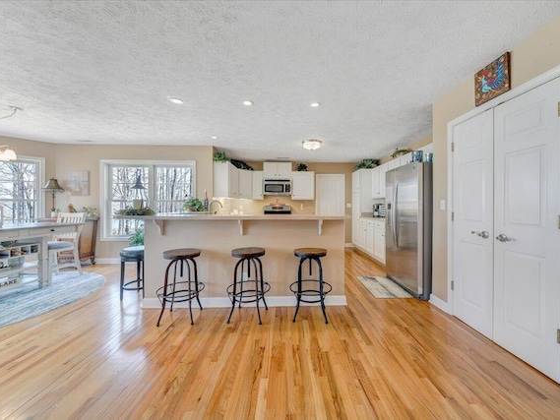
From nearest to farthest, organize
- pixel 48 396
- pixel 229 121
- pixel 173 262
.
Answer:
pixel 48 396
pixel 173 262
pixel 229 121

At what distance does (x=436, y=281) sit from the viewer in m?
2.64

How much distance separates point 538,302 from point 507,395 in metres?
0.70

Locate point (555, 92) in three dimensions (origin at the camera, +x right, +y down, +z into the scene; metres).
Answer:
(1.88, -0.80, 1.44)

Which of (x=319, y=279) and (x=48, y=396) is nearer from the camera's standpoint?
(x=48, y=396)

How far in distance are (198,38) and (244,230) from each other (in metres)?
1.87

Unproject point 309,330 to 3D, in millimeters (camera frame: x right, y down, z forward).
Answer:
(297, 1170, 2211)

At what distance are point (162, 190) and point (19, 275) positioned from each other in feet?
7.90

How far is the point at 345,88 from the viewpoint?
7.85 feet

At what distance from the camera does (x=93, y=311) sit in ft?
9.01

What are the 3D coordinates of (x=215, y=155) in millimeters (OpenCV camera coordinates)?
(-1351, -1148, 4913)

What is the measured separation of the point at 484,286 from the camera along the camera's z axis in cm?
199

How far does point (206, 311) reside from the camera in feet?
8.86

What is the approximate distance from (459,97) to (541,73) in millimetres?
794

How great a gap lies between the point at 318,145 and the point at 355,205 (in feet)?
8.86

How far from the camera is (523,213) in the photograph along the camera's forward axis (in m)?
1.66

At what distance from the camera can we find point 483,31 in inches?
61.9

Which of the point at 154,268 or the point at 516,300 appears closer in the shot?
the point at 516,300

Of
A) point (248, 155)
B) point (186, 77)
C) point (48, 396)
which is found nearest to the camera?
point (48, 396)

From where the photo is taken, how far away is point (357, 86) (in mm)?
2345

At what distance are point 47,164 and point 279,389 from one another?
6137 mm

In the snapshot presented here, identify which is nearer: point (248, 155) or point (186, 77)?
point (186, 77)

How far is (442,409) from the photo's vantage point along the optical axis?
50.7 inches
